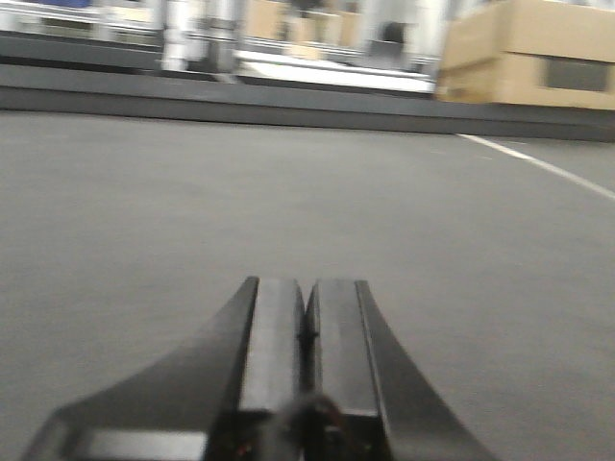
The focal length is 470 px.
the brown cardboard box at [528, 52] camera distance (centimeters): 117.9
